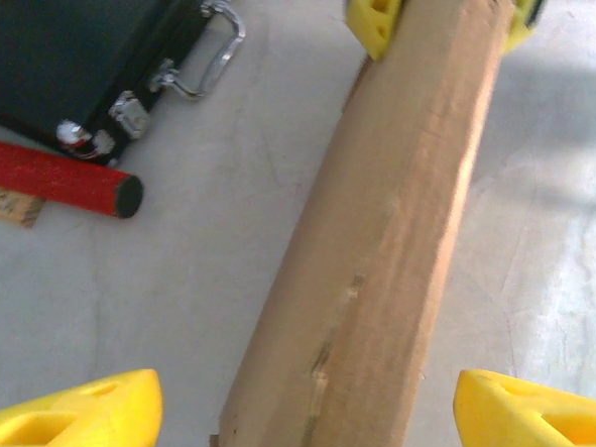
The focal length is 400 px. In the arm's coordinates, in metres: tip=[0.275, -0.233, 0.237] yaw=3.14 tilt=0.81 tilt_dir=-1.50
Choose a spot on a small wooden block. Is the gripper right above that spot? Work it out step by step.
Small wooden block: at (16, 207)
Where the gripper would land: (316, 391)
Gap right in the picture ~ -0.270 m
Gap up in the picture ~ 0.152 m
Picture right, in the arm's axes = (cos(yaw), sin(yaw)) = (cos(3.14), sin(3.14)) = (-1.000, 0.002)
Picture up, in the arm's axes = (-sin(yaw), cos(yaw)) = (-0.002, -1.000)
Move = gap right * picture right + gap up * picture up = -0.270 * (-1.000, 0.002) + 0.152 * (-0.002, -1.000) = (0.270, -0.153) m
Target = tip + move = (0.275, -0.233) + (0.270, -0.153) = (0.545, -0.386) m
Length of the move = sqrt(0.270**2 + (-0.153)**2) = 0.310 m
Lined up (within 0.02 m)? 0.310 >= 0.02, so no
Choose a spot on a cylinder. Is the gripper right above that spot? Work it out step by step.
Cylinder: at (52, 177)
Where the gripper would land: (316, 391)
Gap right in the picture ~ -0.223 m
Gap up in the picture ~ 0.166 m
Picture right, in the arm's axes = (cos(yaw), sin(yaw)) = (cos(3.14), sin(3.14)) = (-1.000, 0.002)
Picture up, in the arm's axes = (-sin(yaw), cos(yaw)) = (-0.002, -1.000)
Move = gap right * picture right + gap up * picture up = -0.223 * (-1.000, 0.002) + 0.166 * (-0.002, -1.000) = (0.223, -0.166) m
Target = tip + move = (0.275, -0.233) + (0.223, -0.166) = (0.498, -0.399) m
Length of the move = sqrt(0.223**2 + (-0.166)**2) = 0.278 m
Lined up (within 0.02 m)? 0.278 >= 0.02, so no
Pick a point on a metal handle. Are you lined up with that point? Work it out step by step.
Metal handle: at (166, 78)
Where the gripper would land: (316, 391)
Gap right in the picture ~ -0.138 m
Gap up in the picture ~ 0.264 m
Picture right, in the arm's axes = (cos(yaw), sin(yaw)) = (cos(3.14), sin(3.14)) = (-1.000, 0.002)
Picture up, in the arm's axes = (-sin(yaw), cos(yaw)) = (-0.002, -1.000)
Move = gap right * picture right + gap up * picture up = -0.138 * (-1.000, 0.002) + 0.264 * (-0.002, -1.000) = (0.137, -0.264) m
Target = tip + move = (0.275, -0.233) + (0.137, -0.264) = (0.412, -0.497) m
Length of the move = sqrt(0.137**2 + (-0.264)**2) = 0.297 m
Lined up (within 0.02 m)? 0.297 >= 0.02, so no
